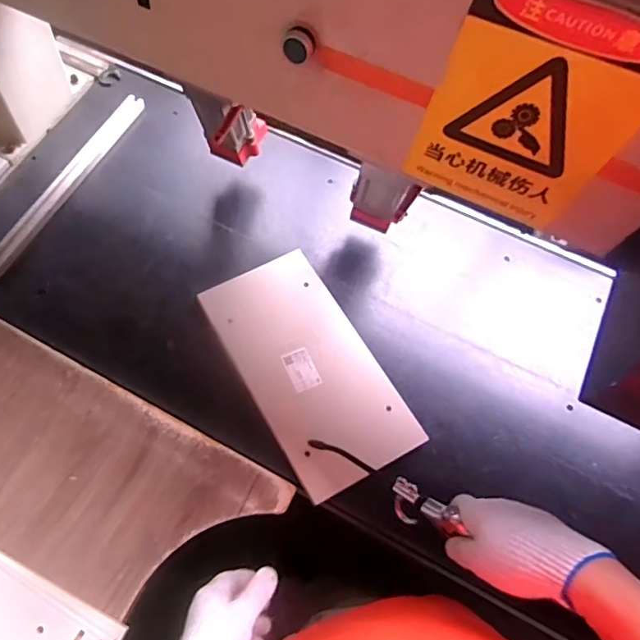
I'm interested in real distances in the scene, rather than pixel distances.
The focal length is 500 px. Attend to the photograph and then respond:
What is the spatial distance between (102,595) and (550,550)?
50.9 cm

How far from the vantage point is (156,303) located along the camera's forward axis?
29.48 inches

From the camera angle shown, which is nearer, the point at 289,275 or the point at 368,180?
the point at 368,180

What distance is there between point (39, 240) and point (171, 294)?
0.800 ft

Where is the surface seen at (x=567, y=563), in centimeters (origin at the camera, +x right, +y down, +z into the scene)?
(20.7, 21.2, 46.2)

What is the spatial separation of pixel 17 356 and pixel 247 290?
35.9 centimetres

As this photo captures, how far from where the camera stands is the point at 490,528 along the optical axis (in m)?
0.51

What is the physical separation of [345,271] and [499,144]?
405 mm

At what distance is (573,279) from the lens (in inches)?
34.33

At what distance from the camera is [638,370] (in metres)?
0.42

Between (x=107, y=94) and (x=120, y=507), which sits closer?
(x=120, y=507)

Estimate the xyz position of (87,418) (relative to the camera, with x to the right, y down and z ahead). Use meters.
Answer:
(-0.332, 0.141, 0.663)

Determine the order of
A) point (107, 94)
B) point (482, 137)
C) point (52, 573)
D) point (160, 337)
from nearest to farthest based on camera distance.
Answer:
1. point (482, 137)
2. point (52, 573)
3. point (160, 337)
4. point (107, 94)

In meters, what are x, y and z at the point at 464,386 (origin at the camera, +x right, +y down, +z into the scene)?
(0.205, 0.103, 0.784)

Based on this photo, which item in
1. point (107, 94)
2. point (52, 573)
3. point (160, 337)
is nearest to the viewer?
point (52, 573)

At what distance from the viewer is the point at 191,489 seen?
2.147 feet

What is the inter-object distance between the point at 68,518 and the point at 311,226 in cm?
59.4

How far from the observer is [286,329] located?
0.75 meters

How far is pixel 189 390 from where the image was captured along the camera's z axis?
28.17 inches

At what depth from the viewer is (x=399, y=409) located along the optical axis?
2.398ft

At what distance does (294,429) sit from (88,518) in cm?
30.3

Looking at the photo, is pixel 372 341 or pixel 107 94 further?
pixel 107 94

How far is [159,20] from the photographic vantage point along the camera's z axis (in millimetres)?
513
